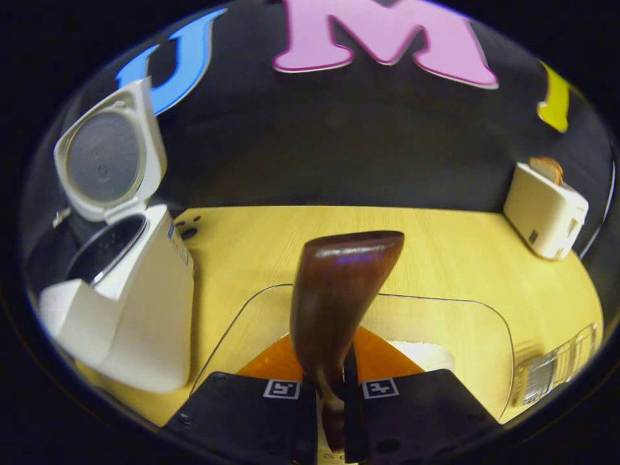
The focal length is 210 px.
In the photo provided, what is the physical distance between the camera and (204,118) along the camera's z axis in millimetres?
292

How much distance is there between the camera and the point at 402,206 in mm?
420

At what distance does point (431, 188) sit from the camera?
364 mm

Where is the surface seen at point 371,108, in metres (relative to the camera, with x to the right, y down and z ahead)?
(0.092, -0.223, 0.262)

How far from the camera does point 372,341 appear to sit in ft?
0.344

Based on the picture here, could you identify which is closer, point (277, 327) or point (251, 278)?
point (277, 327)

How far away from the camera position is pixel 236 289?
29.3cm

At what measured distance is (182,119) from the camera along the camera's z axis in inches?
11.30

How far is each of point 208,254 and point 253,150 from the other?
0.804 feet

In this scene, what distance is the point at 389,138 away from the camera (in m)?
0.301

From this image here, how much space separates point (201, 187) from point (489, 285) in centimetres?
62.4

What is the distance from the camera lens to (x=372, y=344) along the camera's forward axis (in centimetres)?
10.2

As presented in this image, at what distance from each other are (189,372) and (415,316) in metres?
0.285

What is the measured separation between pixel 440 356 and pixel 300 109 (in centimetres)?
42.5

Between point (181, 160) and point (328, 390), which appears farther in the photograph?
point (181, 160)

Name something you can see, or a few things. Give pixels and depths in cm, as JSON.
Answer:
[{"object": "wooden spoon", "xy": [340, 284], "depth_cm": 6.0}, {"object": "rice container", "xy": [464, 323], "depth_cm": 18.0}]

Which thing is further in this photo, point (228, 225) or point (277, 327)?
point (228, 225)

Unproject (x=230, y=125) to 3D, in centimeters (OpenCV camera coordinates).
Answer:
(-14.5, -21.9, 31.0)
